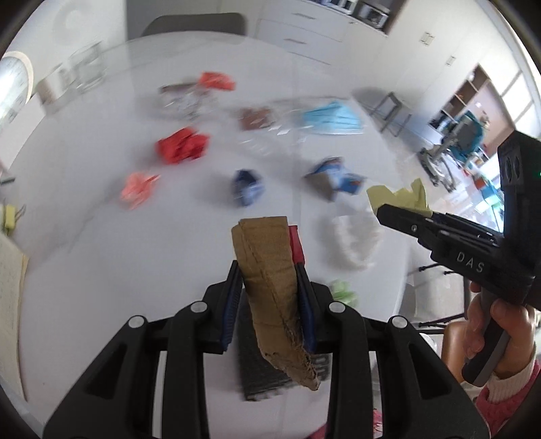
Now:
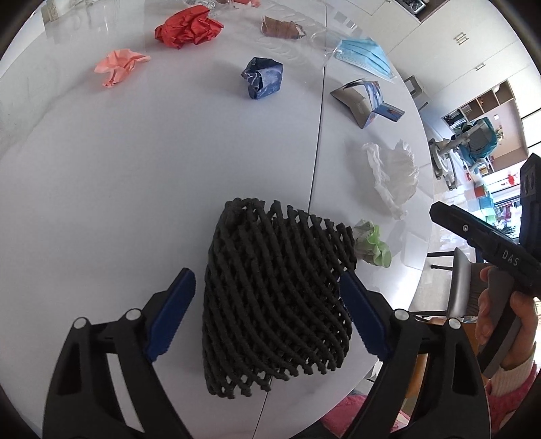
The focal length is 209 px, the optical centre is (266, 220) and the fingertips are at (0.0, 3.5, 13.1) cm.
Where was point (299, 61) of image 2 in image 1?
[274, 153]
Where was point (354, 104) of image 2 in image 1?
[321, 185]
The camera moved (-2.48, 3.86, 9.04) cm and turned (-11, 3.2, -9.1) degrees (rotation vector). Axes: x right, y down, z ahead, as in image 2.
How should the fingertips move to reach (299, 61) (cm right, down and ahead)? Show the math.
Match in image 1: (274, 153)
Lens distortion: too large to triangulate
Depth by eye ≈ 21.1 cm
Right of the camera ≈ 4.2 cm
Down from the camera ≈ -20.6 cm
From the fingertips = (right, down, depth) − fingertips = (4.2, -20.6, 21.1) − (0.0, 3.5, 13.1) = (4.2, -24.1, 8.0) cm
Would closing now pinch that exact spot? no
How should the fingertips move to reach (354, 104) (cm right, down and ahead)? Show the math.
Match in image 1: (321, 185)
Lens distortion: too large to triangulate
Depth by eye ≈ 20.0 cm
Right of the camera ≈ 10.2 cm
Down from the camera ≈ -13.5 cm
From the fingertips = (right, down, depth) − fingertips = (10.2, -13.5, 20.0) − (0.0, 3.5, 13.1) = (10.2, -17.0, 6.9) cm
Would closing now pinch that exact spot? no
